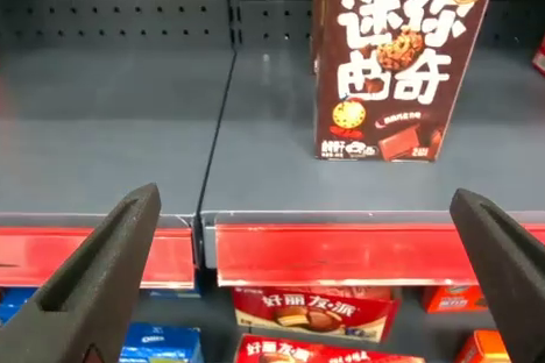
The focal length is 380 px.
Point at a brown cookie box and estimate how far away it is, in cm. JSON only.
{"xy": [394, 76], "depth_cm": 24.3}
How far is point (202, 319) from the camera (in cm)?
64.7
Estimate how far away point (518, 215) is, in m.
0.242
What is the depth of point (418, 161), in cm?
28.5
